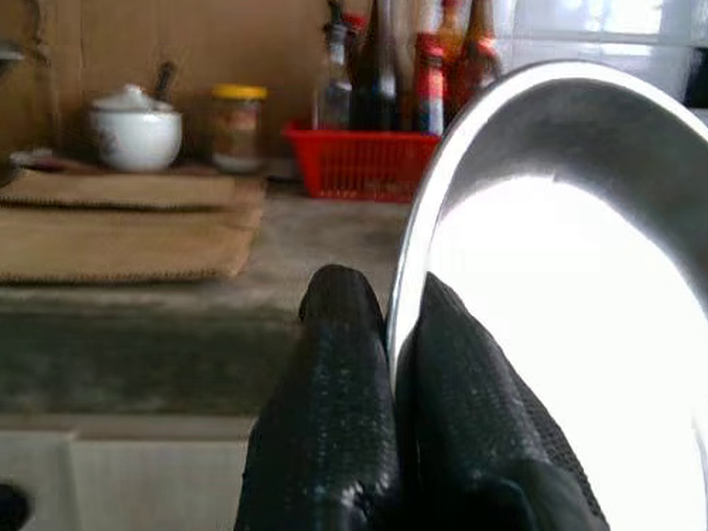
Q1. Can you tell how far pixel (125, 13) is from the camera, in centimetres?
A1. It's about 77.8 centimetres away.

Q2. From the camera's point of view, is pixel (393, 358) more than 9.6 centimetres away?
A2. No.

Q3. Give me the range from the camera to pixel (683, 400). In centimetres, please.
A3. The depth is 16.9 centimetres.

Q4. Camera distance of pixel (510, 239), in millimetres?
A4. Estimated at 146 millimetres.

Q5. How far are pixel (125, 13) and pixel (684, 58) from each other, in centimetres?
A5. Around 83.2 centimetres, point to point.

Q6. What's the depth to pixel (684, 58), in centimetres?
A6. Depth: 88.0 centimetres.

